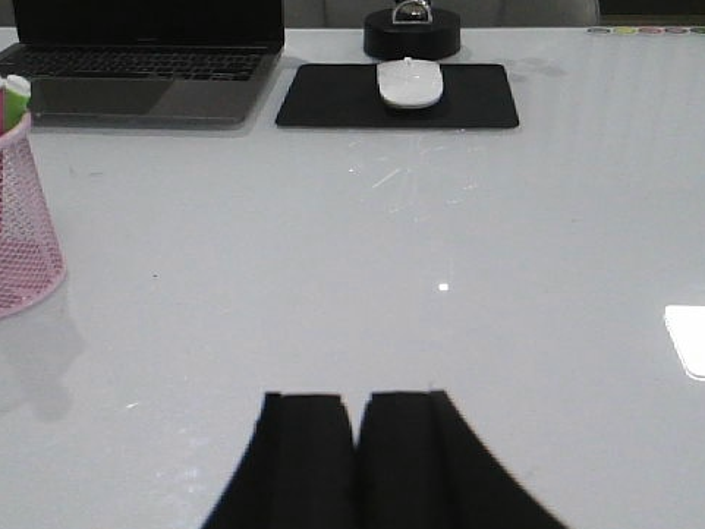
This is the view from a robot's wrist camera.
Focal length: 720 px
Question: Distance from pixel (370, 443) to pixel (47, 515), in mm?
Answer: 240 mm

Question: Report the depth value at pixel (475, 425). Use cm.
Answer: 32.9 cm

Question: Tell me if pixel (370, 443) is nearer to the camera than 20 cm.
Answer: Yes

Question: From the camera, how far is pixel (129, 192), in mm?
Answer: 521 mm

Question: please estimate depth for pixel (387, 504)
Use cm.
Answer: 9.0 cm

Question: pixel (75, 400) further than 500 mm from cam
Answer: No

